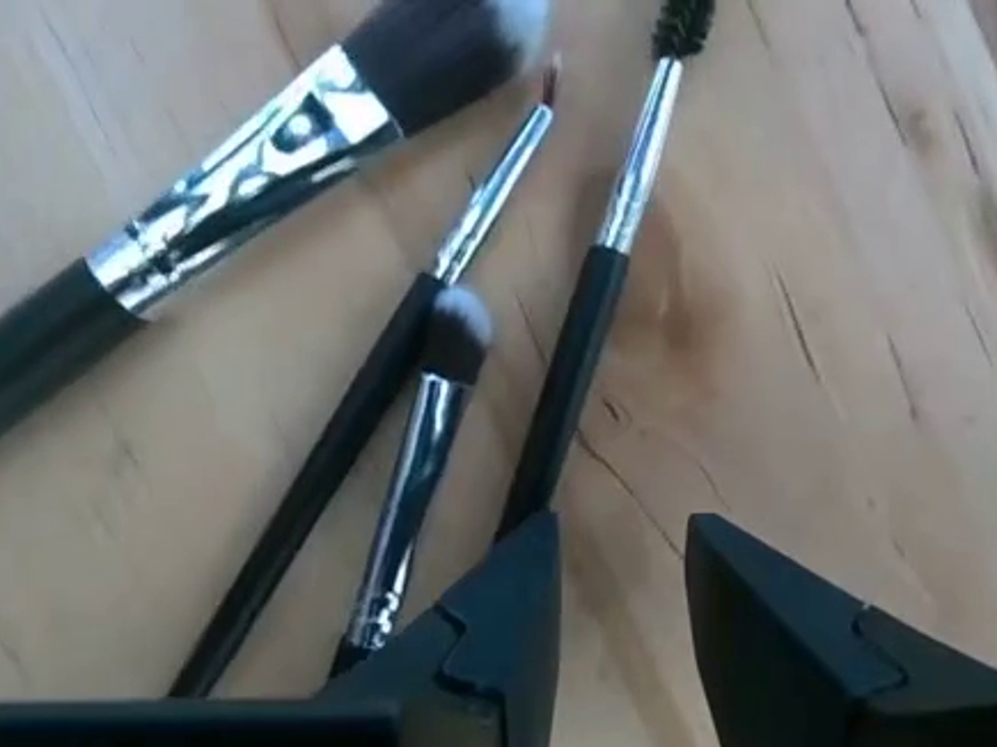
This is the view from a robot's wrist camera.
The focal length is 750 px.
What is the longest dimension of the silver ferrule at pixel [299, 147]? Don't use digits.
five centimetres
